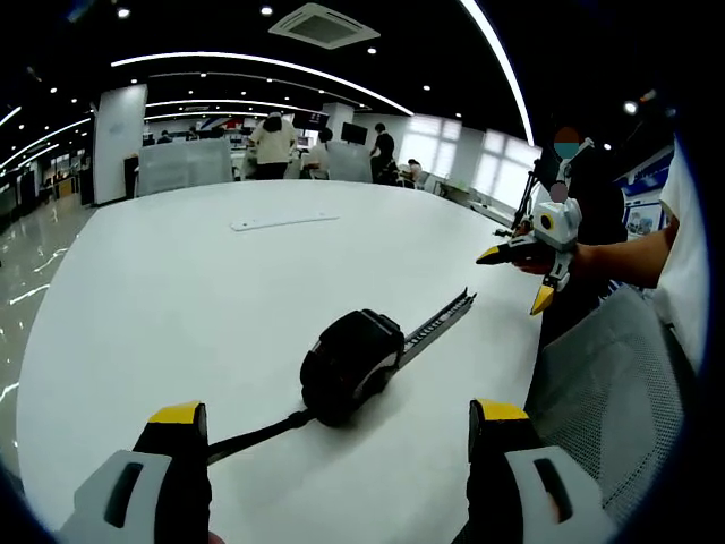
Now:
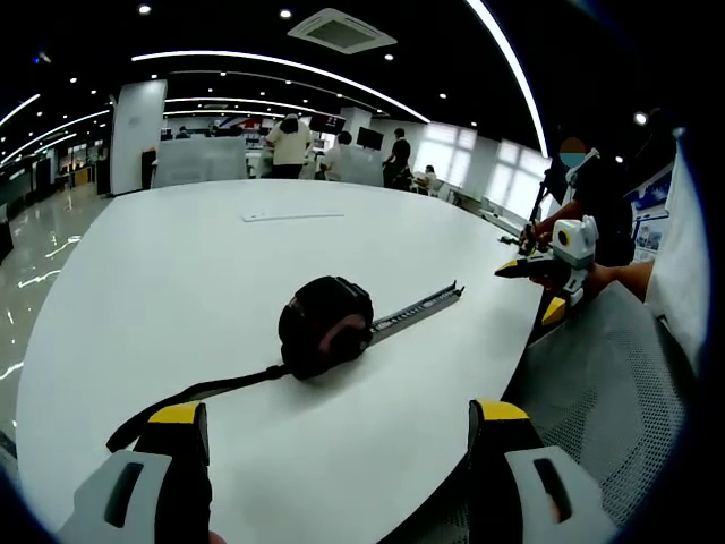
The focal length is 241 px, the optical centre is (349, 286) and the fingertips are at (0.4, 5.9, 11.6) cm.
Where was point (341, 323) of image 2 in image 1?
[375, 367]
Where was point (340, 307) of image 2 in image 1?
[373, 349]
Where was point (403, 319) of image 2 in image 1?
[423, 337]
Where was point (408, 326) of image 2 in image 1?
[428, 345]
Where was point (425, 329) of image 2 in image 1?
[445, 344]
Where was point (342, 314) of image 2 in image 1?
[377, 358]
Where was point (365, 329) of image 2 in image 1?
[395, 363]
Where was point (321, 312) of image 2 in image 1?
[350, 355]
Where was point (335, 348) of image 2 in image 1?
[366, 389]
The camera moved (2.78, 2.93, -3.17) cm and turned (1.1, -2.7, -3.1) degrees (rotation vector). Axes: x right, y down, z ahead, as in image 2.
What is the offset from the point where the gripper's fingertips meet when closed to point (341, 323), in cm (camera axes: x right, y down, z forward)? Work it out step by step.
In image 1: (375, 367)
Lens distortion: small
With the camera's turn undone = (375, 367) rotated by (-1.1, 2.7, 3.1) degrees = (382, 374)
Disparity in y = 374 - 323 = 51 px
Pixels from centre = 374 - 286 = 88 px
Depth = (focal length × move down - pixels from centre × move ahead) / disparity = (241 × 2.93 - 88 × (-3.17)) / 51 = (706.13 - (-278.96)) / 51 = 985.09 / 51 = 19.3 cm
Right of the camera = (x - centre x) × depth / focal length = (341 - 349) × 19.3 / 241 = -0.6 cm
Down from the camera = (y - centre y) × depth / focal length = (323 - 286) × 19.3 / 241 = 3.0 cm
Offset = (right, down, depth) - fingertips = (-0.6, 3.0, 19.3) - (0.4, 5.9, 11.6) = (-1.0, -2.9, 7.7) cm
If I closed now, would that point be between the fingertips? no
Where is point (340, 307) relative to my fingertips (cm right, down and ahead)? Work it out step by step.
In image 1: (373, 349)
Lens distortion: small
With the camera's turn undone = (373, 349) rotated by (-1.1, 2.7, 3.1) degrees = (381, 356)
Disparity in y = 356 - 307 = 49 px
Pixels from centre = 356 - 286 = 70 px
Depth = (focal length × move down - pixels from centre × move ahead) / disparity = (241 × 2.93 - 70 × (-3.17)) / 49 = (706.13 - (-221.9)) / 49 = 928.03 / 49 = 18.9 cm
Right of the camera = (x - centre x) × depth / focal length = (340 - 349) × 18.9 / 241 = -0.7 cm
Down from the camera = (y - centre y) × depth / focal length = (307 - 286) × 18.9 / 241 = 1.6 cm
Offset = (right, down, depth) - fingertips = (-0.7, 1.6, 18.9) - (0.4, 5.9, 11.6) = (-1.1, -4.3, 7.3) cm
If I closed now, would that point be between the fingertips? no
